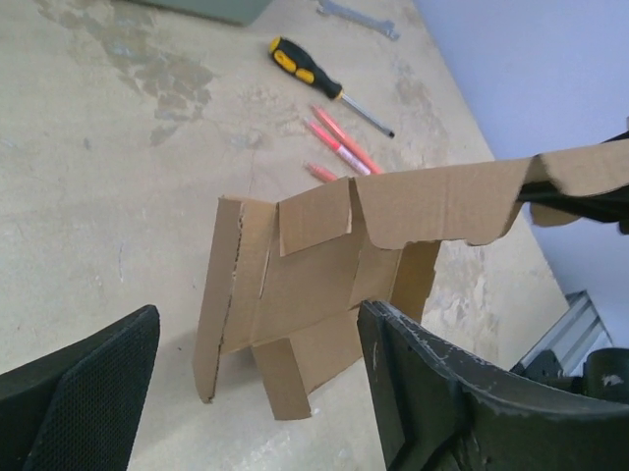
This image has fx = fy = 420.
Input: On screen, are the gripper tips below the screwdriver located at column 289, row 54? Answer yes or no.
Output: Yes
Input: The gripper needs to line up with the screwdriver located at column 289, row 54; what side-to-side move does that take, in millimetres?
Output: Right 10 millimetres
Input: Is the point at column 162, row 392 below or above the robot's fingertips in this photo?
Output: Below
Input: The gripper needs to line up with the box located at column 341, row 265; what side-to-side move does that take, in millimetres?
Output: Right 51 millimetres
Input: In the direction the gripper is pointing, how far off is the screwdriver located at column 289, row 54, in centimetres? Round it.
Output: 39 centimetres
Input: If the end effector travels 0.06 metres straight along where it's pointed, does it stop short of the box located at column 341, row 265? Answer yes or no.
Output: Yes
